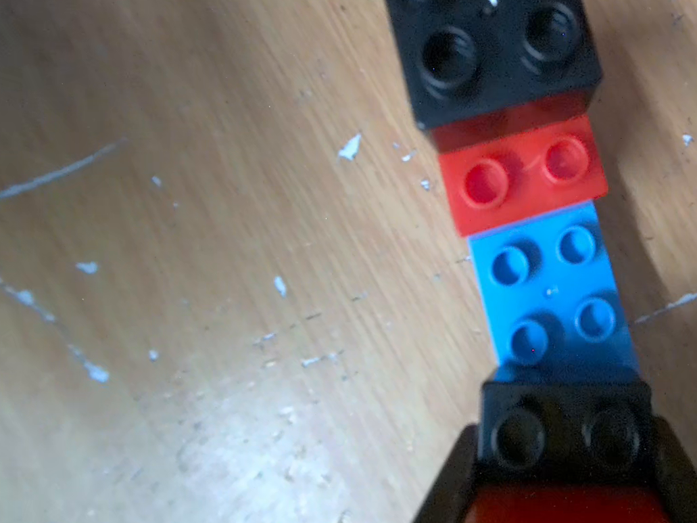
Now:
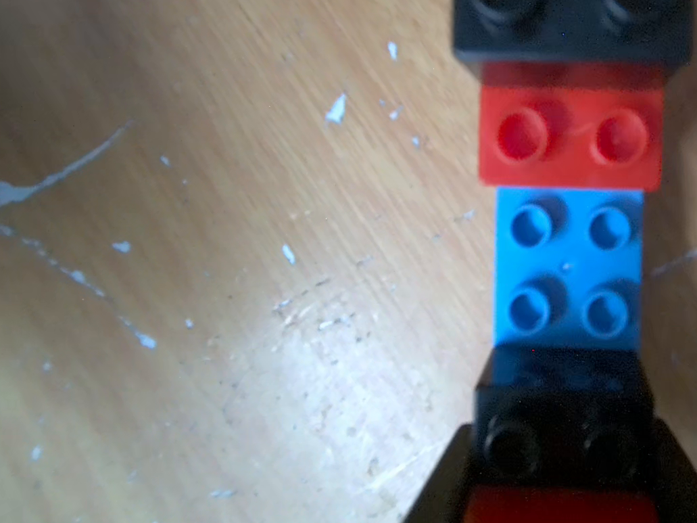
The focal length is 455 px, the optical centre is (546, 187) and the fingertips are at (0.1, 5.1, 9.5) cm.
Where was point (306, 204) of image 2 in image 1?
[307, 237]
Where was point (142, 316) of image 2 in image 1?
[98, 345]
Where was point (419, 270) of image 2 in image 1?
[416, 309]
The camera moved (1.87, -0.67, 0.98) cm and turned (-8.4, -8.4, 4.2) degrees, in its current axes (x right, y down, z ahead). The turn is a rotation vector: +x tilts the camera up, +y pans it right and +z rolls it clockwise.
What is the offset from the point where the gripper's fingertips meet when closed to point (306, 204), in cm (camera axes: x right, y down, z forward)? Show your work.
Same point in image 1: (307, 237)
Lens distortion: small
With the camera's turn undone = (307, 237) rotated by (8.4, 8.4, -4.2) degrees = (390, 183)
Parallax in x = 390 - 306 = 84 px
Pixels from centre = 390 - 546 = -156 px
Depth = (focal length · move right - pixels from centre · move ahead) / parallax = (455 · 1.87 - (-156) · 0.98) / 84 = (850.85 - (-152.88)) / 84 = 1003.73 / 84 = 11.9 cm
Right of the camera = (x - centre x) · depth / focal length = (306 - 546) · 11.9 / 455 = -6.3 cm
Down from the camera = (y - centre y) · depth / focal length = (204 - 187) · 11.9 / 455 = 0.4 cm
Offset = (right, down, depth) - fingertips = (-6.3, 0.4, 11.9) - (0.1, 5.1, 9.5) = (-6.4, -4.7, 2.4) cm
Would the fingertips close on that exact spot? no
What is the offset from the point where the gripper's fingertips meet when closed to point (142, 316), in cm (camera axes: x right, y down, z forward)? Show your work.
Same point in image 1: (98, 345)
Lens distortion: small
With the camera's turn undone = (98, 345) rotated by (8.4, 8.4, -4.2) degrees = (235, 285)
Parallax in x = 235 - 142 = 93 px
Pixels from centre = 235 - 546 = -311 px
Depth = (focal length · move right - pixels from centre · move ahead) / parallax = (455 · 1.87 - (-311) · 0.98) / 93 = (850.85 - (-304.78)) / 93 = 1155.63 / 93 = 12.4 cm
Right of the camera ≈ -11.1 cm
Down from the camera ≈ 3.3 cm
Offset = (right, down, depth) - fingertips = (-11.1, 3.3, 12.4) - (0.1, 5.1, 9.5) = (-11.2, -1.8, 2.9) cm
Would the fingertips close on that exact spot? no
